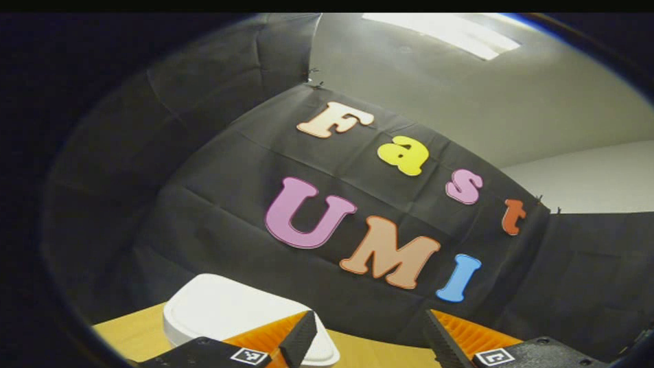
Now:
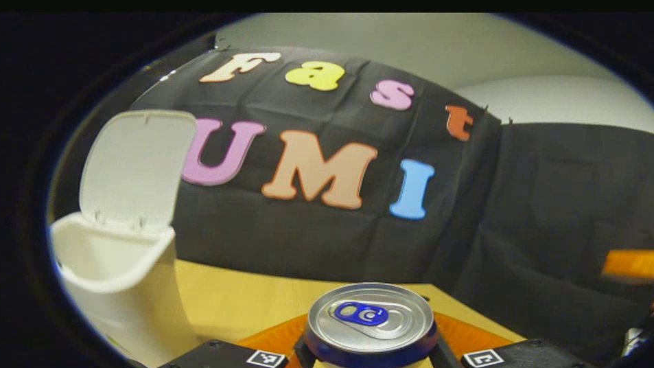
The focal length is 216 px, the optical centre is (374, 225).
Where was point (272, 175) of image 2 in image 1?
[352, 253]
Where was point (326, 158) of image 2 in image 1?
[398, 247]
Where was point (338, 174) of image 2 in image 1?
[405, 261]
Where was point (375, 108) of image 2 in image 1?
[447, 201]
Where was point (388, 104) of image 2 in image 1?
[459, 198]
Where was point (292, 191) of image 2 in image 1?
[364, 269]
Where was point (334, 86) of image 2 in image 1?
[418, 171]
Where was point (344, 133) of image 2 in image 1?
[418, 225]
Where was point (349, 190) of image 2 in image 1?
[409, 275]
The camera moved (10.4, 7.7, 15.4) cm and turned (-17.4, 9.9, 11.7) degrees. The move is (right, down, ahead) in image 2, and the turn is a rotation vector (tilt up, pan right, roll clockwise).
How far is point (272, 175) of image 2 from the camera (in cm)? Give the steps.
In image 1: (352, 253)
Lens distortion: too large to triangulate
Estimated depth ≈ 63.5 cm
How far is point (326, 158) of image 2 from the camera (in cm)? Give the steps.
In image 1: (398, 247)
Lens distortion: too large to triangulate
Estimated depth ≈ 70.1 cm
